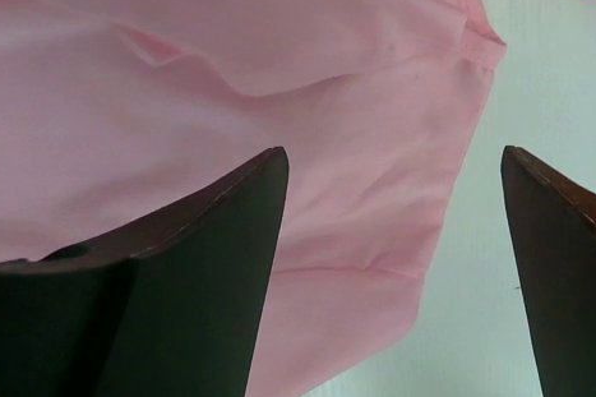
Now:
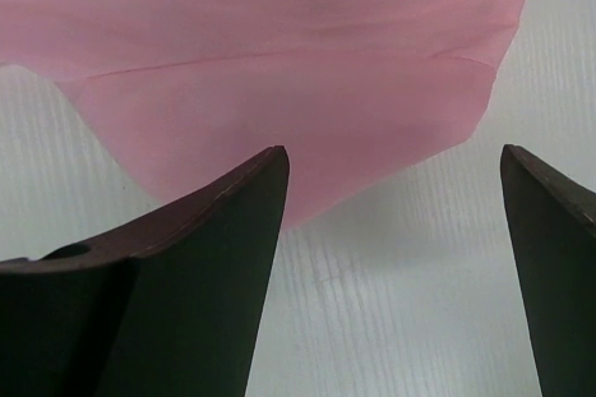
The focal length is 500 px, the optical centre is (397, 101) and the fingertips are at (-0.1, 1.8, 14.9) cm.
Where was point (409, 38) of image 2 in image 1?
[348, 244]
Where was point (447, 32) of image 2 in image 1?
[381, 236]
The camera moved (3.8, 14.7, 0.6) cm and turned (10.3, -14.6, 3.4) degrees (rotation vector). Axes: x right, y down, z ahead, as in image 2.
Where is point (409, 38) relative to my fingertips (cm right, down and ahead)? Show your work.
In image 1: (348, 244)
Lens distortion: small
Without the rotation = (348, 244) rotated by (-10.3, 14.6, -3.4) degrees = (490, 349)
Parallax in y = 349 − 38 = 311 px
Pixels from centre = 349 − 101 = 248 px
Depth = (focal length × move down − pixels from centre × move ahead) ÷ parallax = (500 × 14.7 − 248 × 0.6) ÷ 311 = (7350 − 148.8) ÷ 311 = 7201.2 ÷ 311 = 23.2 cm
Right of the camera = (x − centre x) × depth ÷ focal length = (409 − 397) × 23.2 ÷ 500 = 0.6 cm
Down from the camera = (y − centre y) × depth ÷ focal length = (38 − 101) × 23.2 ÷ 500 = -2.9 cm
Offset = (right, down, depth) − fingertips = (0.6, -2.9, 23.2) − (-0.1, 1.8, 14.9) = (0.7, -4.7, 8.3) cm
Between the fingers? no
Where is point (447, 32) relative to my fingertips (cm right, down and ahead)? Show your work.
In image 1: (381, 236)
Lens distortion: small
Without the rotation = (381, 236) rotated by (-10.3, 14.6, -3.4) degrees = (526, 341)
Parallax in y = 341 − 32 = 309 px
Pixels from centre = 341 − 101 = 240 px
Depth = (focal length × move down − pixels from centre × move ahead) ÷ parallax = (500 × 14.7 − 240 × 0.6) ÷ 309 = (7350 − 144) ÷ 309 = 7206 ÷ 309 = 23.3 cm
Right of the camera = (x − centre x) × depth ÷ focal length = (447 − 397) × 23.3 ÷ 500 = 2.3 cm
Down from the camera = (y − centre y) × depth ÷ focal length = (32 − 101) × 23.3 ÷ 500 = -3.2 cm
Offset = (right, down, depth) − fingertips = (2.3, -3.2, 23.3) − (-0.1, 1.8, 14.9) = (2.4, -5.0, 8.4) cm
Between the fingers? no
